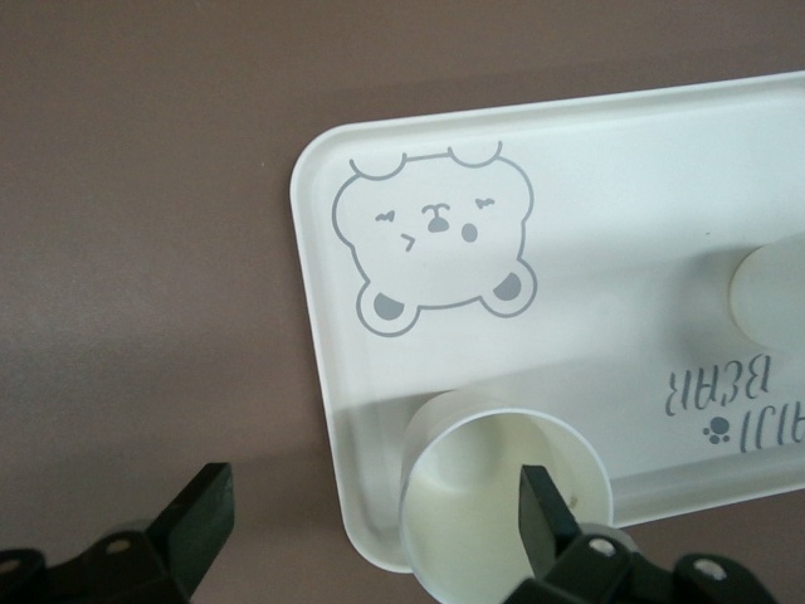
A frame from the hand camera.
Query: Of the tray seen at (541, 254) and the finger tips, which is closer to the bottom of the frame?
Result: the finger tips
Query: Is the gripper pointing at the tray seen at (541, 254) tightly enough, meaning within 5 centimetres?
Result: no
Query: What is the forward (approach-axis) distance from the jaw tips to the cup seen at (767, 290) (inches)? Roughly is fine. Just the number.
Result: 4
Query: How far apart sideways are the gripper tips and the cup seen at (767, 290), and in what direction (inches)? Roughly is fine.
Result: 8 right
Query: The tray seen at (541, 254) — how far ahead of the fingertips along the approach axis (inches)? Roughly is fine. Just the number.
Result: 4
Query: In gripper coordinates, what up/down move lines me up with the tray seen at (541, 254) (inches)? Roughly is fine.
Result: 3 up
